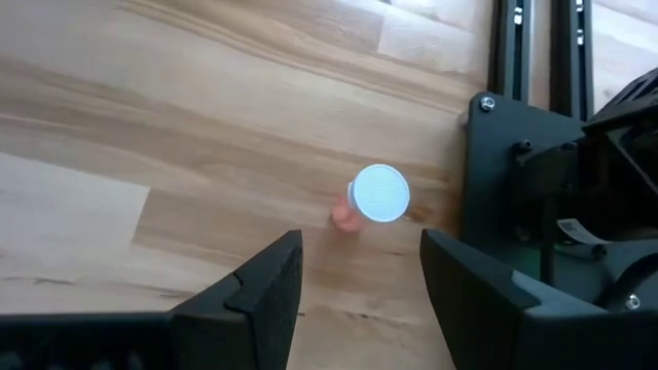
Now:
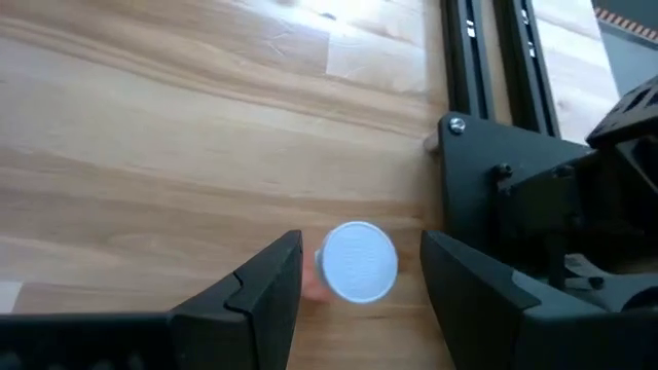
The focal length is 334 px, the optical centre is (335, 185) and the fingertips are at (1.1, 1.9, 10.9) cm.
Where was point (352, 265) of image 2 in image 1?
[374, 195]
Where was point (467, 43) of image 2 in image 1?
[511, 30]
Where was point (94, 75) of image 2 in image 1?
[192, 43]
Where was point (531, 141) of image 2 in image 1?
[557, 123]
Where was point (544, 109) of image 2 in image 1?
[581, 93]
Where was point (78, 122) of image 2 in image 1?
[183, 79]
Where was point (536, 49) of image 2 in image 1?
[585, 37]
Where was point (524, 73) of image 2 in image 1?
[567, 59]
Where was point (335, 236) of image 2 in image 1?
[365, 173]
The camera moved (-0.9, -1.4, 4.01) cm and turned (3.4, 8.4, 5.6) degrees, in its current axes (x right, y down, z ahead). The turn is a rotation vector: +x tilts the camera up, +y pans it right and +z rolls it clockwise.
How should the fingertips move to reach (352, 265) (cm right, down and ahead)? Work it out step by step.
In image 1: (374, 195)
Lens distortion: small
With the camera's turn undone = (374, 195) rotated by (-3.4, -8.4, -5.6) degrees = (327, 213)
Shift in y = 213 - 265 = -52 px
Pixels from centre = 213 - 185 = 28 px
Depth = (focal length · move down - pixels from centre · move ahead) / shift = (334 · (-1.4) - 28 · 4.01) / (-52) = (-467.6 - 112.28) / (-52) = -579.88 / (-52) = 11.2 cm
Right of the camera = (x - centre x) · depth / focal length = (352 - 335) · 11.2 / 334 = 0.6 cm
Down from the camera = (y - centre y) · depth / focal length = (265 - 185) · 11.2 / 334 = 2.7 cm
From the fingertips = (right, down, depth) - fingertips = (0.6, 2.7, 11.2) - (1.1, 1.9, 10.9) = (-0.5, 0.8, 0.3) cm
If I closed now, would that point be between the fingertips? yes
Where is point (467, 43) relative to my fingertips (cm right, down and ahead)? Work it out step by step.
In image 1: (511, 30)
Lens distortion: small
With the camera's turn undone = (511, 30) rotated by (-3.4, -8.4, -5.6) degrees = (436, 49)
Shift in x = 436 - 467 = -31 px
Pixels from centre = 436 - 335 = 101 px
Depth = (focal length · move right - pixels from centre · move ahead) / shift = (334 · (-0.9) - 101 · 4.01) / (-31) = (-300.6 - 405.01) / (-31) = -705.61 / (-31) = 22.8 cm
Right of the camera = (x - centre x) · depth / focal length = (467 - 335) · 22.8 / 334 = 9.0 cm
Down from the camera = (y - centre y) · depth / focal length = (43 - 185) · 22.8 / 334 = -9.7 cm
From the fingertips = (right, down, depth) - fingertips = (9.0, -9.7, 22.8) - (1.1, 1.9, 10.9) = (7.9, -11.6, 11.9) cm
If I closed now, would that point be between the fingertips? no
